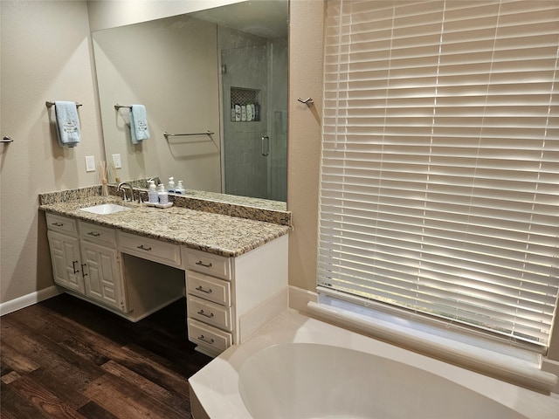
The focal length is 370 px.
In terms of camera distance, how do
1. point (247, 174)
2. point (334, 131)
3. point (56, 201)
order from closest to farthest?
point (334, 131)
point (247, 174)
point (56, 201)

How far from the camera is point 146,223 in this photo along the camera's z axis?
2387mm

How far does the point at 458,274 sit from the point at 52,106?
118 inches

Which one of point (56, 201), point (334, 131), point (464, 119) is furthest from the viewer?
point (56, 201)

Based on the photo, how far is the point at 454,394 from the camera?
5.66ft

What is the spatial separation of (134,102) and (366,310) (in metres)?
2.36

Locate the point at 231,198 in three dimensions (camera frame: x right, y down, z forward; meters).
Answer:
(-0.34, -0.08, 2.59)

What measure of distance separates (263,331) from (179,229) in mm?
785

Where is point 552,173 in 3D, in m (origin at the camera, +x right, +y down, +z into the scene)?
(1.14, -0.15, 1.55)

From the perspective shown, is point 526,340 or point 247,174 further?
point 247,174

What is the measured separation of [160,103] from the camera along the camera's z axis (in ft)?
9.52

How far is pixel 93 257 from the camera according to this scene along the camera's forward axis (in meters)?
2.63

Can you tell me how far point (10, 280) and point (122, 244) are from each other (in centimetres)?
109

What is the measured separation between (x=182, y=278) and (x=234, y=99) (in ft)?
4.93

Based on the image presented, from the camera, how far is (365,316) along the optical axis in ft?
7.02

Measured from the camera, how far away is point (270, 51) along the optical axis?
2199mm

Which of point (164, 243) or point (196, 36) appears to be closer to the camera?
point (164, 243)

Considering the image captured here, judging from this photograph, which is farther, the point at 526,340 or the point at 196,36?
the point at 196,36

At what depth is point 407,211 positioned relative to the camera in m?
1.90

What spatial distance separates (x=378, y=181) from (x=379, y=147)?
0.18m

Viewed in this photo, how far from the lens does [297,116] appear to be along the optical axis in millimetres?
2135

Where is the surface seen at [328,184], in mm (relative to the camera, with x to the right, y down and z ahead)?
(284, -143, 2131)

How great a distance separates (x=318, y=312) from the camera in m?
2.26
